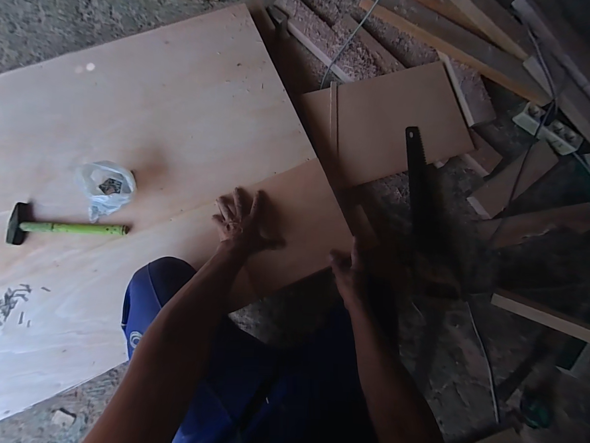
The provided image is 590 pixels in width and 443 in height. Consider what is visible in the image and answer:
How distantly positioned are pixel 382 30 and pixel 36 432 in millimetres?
1431

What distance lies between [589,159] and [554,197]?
0.660 feet

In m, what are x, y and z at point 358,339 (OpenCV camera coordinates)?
(0.121, 0.224, 0.489)

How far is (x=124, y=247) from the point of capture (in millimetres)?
584

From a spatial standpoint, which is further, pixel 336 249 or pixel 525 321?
pixel 525 321

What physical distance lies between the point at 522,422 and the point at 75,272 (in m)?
1.181

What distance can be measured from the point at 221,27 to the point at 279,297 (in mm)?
733

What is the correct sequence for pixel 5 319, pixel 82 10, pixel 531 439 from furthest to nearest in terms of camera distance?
pixel 82 10 → pixel 531 439 → pixel 5 319

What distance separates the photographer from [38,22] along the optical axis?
29.39 inches

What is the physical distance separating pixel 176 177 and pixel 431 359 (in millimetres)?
820

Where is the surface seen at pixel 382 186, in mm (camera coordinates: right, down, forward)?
(255, -102, 746)

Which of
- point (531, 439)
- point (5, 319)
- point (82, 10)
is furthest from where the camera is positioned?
point (82, 10)

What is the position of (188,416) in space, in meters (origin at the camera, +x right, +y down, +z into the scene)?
(-0.164, 0.300, 0.396)

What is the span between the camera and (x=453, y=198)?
75.7 cm

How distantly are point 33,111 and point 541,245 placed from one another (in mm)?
1388

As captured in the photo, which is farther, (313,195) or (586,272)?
(586,272)

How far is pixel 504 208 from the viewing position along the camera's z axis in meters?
0.731

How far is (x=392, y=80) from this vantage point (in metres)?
0.713

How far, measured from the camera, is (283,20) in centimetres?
75.0

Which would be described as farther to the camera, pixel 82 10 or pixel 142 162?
pixel 82 10

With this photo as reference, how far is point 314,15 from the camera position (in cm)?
76.9

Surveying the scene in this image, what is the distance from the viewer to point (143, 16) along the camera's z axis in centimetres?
78.2

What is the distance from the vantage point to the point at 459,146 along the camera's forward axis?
0.730 m
